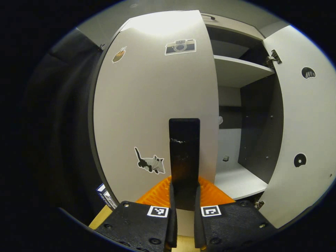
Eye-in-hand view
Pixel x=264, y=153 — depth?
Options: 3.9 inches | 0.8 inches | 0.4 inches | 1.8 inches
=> 3.9 inches
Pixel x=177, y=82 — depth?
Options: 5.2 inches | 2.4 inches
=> 5.2 inches
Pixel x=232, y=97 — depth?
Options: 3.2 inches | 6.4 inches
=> 6.4 inches
